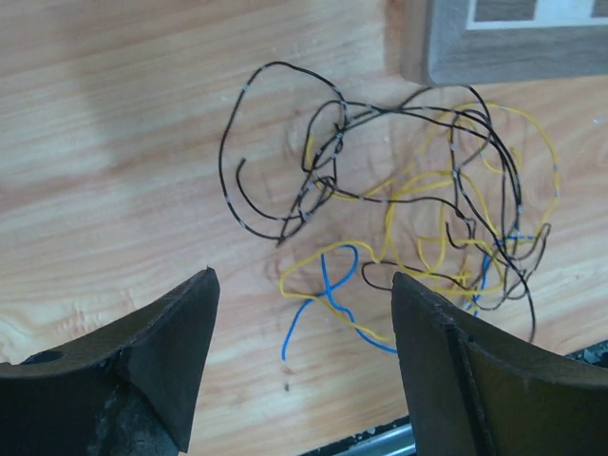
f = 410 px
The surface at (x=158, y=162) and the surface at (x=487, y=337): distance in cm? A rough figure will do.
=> 17
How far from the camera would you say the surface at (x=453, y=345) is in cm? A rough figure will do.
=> 9
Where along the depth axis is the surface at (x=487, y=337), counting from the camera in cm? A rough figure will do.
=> 9
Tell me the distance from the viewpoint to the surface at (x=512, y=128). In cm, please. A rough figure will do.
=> 23
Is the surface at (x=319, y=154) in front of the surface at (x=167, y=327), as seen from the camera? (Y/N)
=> N
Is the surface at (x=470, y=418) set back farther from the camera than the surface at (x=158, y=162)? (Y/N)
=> N
